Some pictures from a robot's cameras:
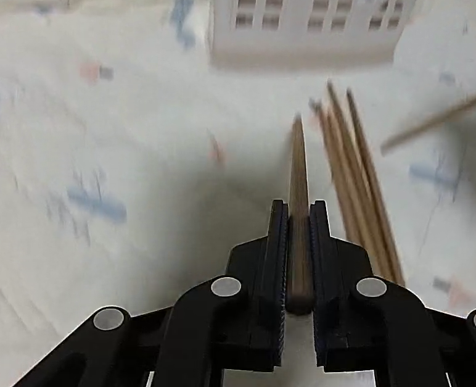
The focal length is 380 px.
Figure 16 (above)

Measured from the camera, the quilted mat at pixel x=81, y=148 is 27.2 centimetres away.
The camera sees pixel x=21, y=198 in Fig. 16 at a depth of 24.6 centimetres.
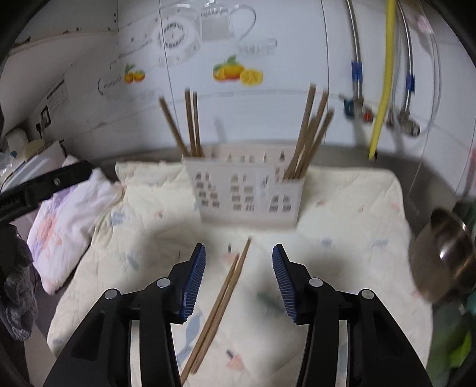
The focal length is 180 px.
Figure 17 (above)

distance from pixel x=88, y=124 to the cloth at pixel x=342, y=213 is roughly 74.4 centimetres
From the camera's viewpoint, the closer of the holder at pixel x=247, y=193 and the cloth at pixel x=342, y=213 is the holder.
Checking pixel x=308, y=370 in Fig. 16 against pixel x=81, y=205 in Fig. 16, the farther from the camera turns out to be pixel x=81, y=205 in Fig. 16.
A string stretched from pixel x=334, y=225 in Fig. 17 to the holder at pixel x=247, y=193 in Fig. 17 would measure 18.9 centimetres.
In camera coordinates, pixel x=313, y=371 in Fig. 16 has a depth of 20.4 centimetres.
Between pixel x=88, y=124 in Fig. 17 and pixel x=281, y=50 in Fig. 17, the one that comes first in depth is pixel x=281, y=50 in Fig. 17.
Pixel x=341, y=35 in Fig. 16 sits 31.0 centimetres from the camera.
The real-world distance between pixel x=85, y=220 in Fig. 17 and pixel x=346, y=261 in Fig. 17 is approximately 56.6 centimetres.
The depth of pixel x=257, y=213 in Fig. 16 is 25.8 centimetres.
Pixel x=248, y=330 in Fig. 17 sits 20.1 centimetres from the camera.
